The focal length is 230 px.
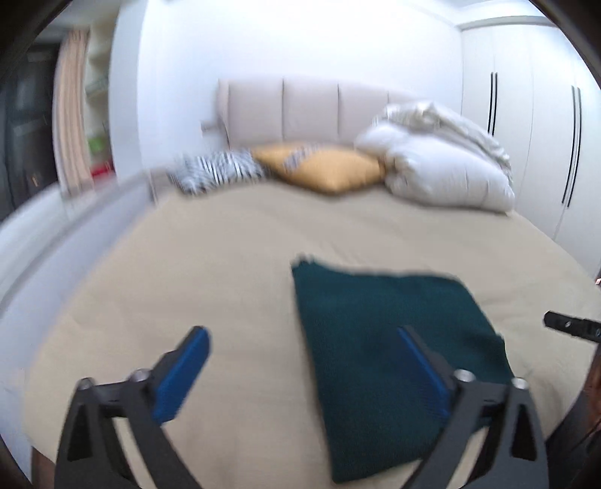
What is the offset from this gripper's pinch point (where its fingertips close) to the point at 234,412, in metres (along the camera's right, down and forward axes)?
(-0.063, 0.112, 0.046)

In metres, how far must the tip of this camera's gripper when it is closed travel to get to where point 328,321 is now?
0.158

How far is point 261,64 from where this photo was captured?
1.340 m

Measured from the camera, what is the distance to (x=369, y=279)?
34.8 centimetres

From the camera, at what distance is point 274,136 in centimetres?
157.1

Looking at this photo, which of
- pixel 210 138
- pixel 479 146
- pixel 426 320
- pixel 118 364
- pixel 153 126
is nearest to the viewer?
pixel 118 364

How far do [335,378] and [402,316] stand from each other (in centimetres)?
13.6

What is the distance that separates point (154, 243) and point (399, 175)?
74.8 centimetres

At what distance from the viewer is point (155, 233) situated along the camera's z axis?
1.441 feet

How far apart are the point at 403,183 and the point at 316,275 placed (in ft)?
1.740

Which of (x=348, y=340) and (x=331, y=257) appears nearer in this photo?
(x=348, y=340)

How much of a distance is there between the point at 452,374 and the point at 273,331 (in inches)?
8.76

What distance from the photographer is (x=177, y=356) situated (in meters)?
0.081

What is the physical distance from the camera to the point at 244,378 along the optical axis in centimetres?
20.9

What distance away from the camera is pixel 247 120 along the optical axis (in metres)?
1.491

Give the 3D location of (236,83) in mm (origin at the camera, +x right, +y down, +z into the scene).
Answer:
(-499, -1345, 1347)

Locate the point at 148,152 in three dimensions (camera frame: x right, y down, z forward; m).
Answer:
(-1.108, -0.762, 1.269)

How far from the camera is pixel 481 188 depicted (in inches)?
23.71

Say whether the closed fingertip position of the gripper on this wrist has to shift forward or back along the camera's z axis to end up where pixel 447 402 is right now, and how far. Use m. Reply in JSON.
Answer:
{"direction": "back", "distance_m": 0.074}

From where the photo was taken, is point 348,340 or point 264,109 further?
point 264,109

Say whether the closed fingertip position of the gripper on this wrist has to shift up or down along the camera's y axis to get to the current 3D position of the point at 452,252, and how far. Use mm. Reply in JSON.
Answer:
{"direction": "up", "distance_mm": 47}

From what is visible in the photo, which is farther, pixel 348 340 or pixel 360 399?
pixel 348 340

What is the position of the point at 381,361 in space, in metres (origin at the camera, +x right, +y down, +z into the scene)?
(0.090, 0.116, 0.227)

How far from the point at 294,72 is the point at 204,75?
0.743m

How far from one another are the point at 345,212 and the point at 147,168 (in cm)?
153.2

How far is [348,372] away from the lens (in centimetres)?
21.7

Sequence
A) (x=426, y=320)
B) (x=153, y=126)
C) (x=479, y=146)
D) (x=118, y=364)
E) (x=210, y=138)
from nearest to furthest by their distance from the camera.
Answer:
(x=118, y=364) → (x=426, y=320) → (x=479, y=146) → (x=153, y=126) → (x=210, y=138)
